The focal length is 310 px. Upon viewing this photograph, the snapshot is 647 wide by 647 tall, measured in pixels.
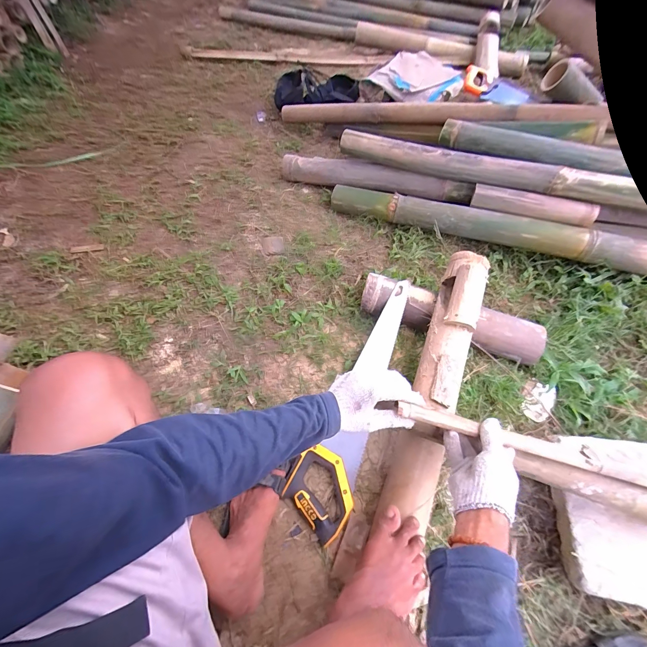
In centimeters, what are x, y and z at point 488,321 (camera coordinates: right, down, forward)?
(39.6, -0.4, 73.8)

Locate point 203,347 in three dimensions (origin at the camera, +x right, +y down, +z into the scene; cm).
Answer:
(-31.4, 6.4, 80.5)

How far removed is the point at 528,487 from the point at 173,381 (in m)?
0.846

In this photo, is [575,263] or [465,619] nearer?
[465,619]

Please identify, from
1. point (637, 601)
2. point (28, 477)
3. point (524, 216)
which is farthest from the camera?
point (524, 216)

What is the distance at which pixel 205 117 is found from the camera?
133.9cm

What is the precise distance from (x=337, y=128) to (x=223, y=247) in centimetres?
66.5

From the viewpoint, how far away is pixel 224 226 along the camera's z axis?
39.28 inches

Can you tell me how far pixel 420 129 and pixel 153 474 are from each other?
121.3cm

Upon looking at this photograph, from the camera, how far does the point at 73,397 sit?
351 mm

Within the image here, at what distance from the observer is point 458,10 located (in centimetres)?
164.6

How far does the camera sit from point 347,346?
0.800m

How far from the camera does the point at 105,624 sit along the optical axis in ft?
1.010

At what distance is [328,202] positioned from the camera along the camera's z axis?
1041mm

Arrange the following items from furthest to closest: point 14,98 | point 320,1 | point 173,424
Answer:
point 320,1 > point 14,98 > point 173,424

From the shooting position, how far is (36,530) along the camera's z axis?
23.7 centimetres

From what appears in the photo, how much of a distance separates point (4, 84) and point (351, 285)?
1843 millimetres

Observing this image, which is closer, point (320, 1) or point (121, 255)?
point (121, 255)

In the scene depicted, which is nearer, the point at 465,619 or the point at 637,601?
the point at 465,619

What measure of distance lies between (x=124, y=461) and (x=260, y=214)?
874mm

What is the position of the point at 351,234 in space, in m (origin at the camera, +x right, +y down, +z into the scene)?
(0.089, -0.288, 0.993)

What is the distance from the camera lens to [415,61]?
117.6 cm

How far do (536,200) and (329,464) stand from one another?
856mm
